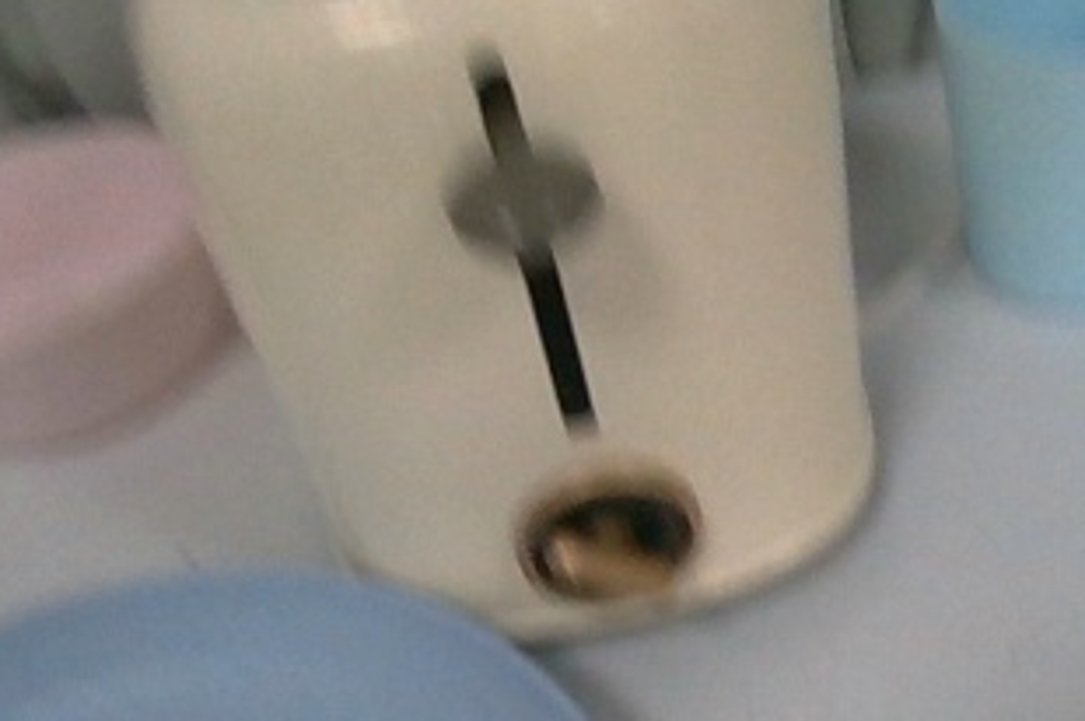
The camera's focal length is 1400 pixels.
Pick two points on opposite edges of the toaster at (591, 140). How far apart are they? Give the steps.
Real size ≈ 12.3 cm
Edges: (198, 182), (839, 114)
Size in pixels = √((839 − 198)² + (182 − 114)²) = 645 px
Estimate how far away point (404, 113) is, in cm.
23.9
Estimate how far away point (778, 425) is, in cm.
29.1
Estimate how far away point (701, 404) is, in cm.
28.0
